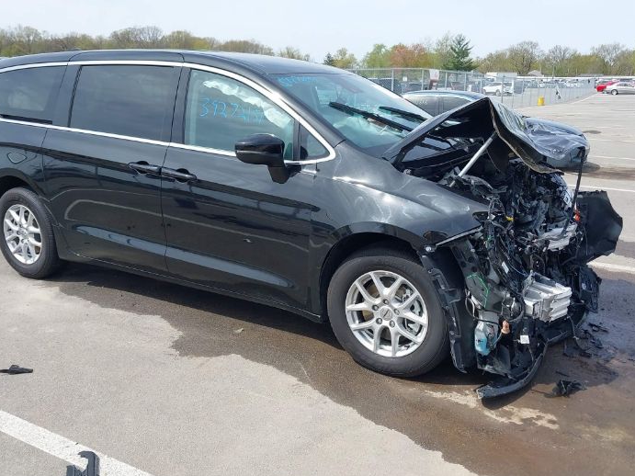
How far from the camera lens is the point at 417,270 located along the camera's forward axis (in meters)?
3.70

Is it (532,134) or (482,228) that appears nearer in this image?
(482,228)

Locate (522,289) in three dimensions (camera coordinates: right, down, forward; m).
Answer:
(1.16, 0.29, 3.69)

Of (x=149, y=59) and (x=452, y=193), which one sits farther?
(x=149, y=59)

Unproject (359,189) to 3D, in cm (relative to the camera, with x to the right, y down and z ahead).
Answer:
(25, -29, 385)

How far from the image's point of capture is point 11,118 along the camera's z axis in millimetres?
5465

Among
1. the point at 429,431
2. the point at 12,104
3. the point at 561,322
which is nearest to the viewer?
the point at 429,431

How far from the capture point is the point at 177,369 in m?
4.09

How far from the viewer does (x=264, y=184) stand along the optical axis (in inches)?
162

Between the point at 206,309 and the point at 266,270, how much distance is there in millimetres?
1015

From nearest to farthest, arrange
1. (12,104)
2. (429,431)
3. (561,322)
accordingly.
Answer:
(429,431), (561,322), (12,104)

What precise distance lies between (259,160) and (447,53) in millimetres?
75747

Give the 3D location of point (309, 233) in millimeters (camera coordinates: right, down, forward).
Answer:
(-51, -26, 4005)

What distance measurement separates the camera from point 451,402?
374 centimetres

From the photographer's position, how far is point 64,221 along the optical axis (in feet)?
17.0

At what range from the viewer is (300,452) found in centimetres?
325

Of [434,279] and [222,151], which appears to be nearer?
[434,279]

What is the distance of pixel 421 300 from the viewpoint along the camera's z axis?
3.75 meters

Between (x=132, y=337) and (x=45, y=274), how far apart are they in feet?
5.05

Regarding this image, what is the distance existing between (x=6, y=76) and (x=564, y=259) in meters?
4.81

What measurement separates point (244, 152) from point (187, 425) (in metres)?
1.61

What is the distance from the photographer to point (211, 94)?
4.44 m

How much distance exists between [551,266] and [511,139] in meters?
1.05
